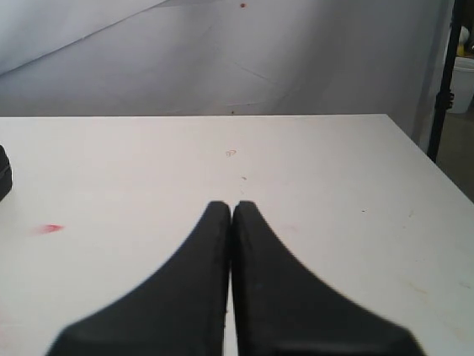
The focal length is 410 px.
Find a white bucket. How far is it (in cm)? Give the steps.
Position in the image: (468, 69)
Opposite edges: (461, 112), (472, 59)
Size in pixels = √((472 - 461)² + (112 - 59)²) = 54 px
True size ≈ 35.5 cm
Distance from the camera = focal length × true size / size in pixels = 410 × 35.5 / 54 = 269.5 cm
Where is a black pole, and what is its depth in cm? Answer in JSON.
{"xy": [444, 99], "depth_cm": 95.5}
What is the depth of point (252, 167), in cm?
55.6
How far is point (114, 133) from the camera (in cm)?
64.0
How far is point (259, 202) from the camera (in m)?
0.483
